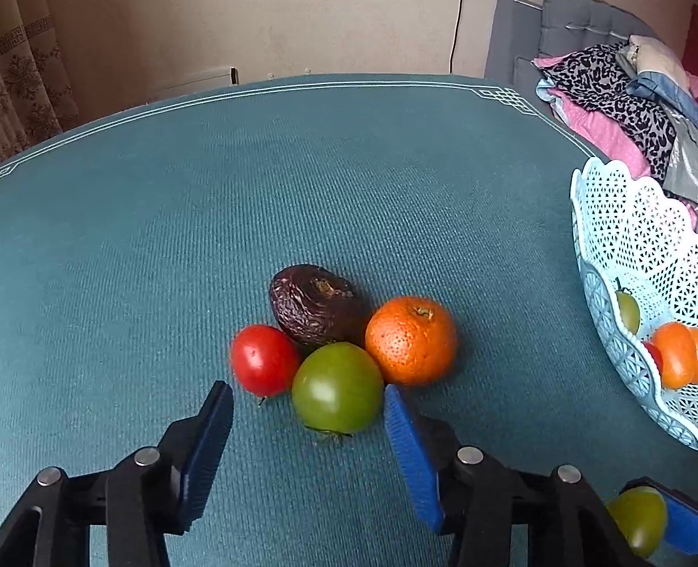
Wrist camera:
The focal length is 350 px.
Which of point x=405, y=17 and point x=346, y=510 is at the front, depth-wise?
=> point x=346, y=510
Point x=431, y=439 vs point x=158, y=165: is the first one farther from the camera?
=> no
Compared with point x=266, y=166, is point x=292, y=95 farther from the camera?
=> yes
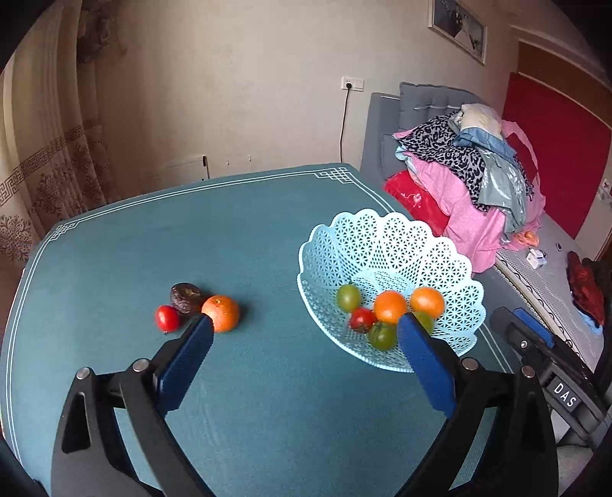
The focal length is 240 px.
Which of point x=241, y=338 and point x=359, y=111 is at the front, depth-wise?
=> point x=241, y=338
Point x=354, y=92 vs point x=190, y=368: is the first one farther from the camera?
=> yes
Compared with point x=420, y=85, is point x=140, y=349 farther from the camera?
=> no
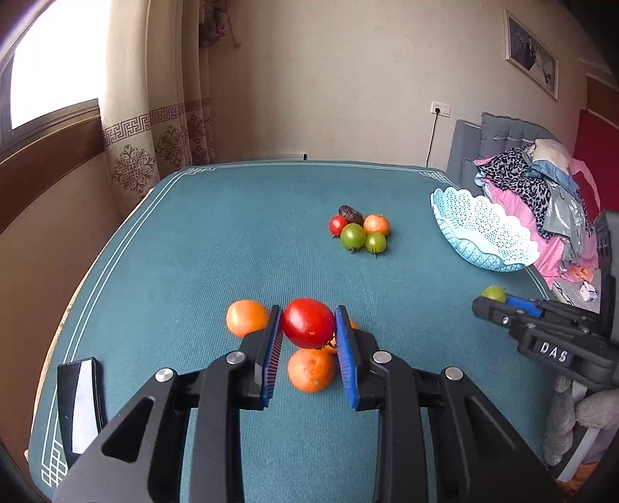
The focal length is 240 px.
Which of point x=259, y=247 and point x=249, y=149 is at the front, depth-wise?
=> point x=259, y=247
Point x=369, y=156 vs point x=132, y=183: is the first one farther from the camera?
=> yes
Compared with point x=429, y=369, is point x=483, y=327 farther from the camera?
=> yes
